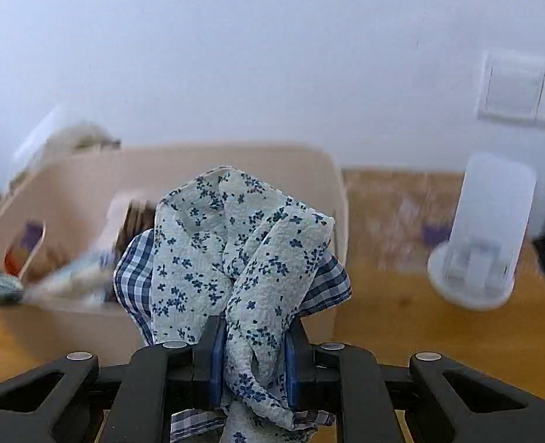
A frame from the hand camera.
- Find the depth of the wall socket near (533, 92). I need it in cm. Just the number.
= 48.5
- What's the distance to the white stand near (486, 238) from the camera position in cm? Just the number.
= 35.8
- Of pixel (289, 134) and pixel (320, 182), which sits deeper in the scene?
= pixel (289, 134)
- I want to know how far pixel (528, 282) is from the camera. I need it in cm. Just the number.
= 39.3
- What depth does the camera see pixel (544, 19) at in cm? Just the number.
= 43.4
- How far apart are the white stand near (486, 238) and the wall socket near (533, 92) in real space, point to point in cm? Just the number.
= 27.4
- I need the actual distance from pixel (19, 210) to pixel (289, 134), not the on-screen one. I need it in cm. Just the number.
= 35.3
